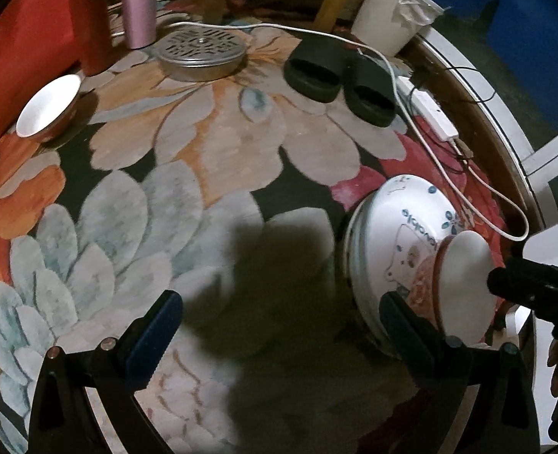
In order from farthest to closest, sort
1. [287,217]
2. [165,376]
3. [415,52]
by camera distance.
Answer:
[415,52] > [287,217] > [165,376]

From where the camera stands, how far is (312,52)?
11.75 inches

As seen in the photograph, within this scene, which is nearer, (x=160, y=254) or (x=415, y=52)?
(x=160, y=254)

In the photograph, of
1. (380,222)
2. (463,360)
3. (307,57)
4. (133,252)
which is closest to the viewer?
(463,360)

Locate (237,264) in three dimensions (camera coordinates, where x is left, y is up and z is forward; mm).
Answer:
(37, -34, 207)

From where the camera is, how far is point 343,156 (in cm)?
28.8

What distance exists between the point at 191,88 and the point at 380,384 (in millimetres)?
425

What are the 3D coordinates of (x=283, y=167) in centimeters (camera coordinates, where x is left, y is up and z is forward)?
(-0.5, 6.6, 25.6)

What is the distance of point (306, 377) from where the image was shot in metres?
0.183

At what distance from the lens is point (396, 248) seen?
21.7 cm

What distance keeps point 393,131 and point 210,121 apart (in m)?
0.295

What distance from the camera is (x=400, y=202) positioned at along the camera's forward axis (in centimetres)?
23.3

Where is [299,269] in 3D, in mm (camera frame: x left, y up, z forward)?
(-19, -40, 220)

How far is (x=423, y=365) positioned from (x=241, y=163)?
0.769 feet

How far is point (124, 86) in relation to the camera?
241 millimetres

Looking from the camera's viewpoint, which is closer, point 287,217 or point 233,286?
point 233,286

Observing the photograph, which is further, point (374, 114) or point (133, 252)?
point (374, 114)

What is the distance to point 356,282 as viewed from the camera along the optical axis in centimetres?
18.6

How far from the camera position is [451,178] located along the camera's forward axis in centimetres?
35.7

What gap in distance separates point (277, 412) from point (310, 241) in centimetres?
17.1

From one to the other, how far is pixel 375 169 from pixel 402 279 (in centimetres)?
15.7

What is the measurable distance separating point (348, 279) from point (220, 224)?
0.126 metres

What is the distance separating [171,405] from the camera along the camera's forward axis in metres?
0.145
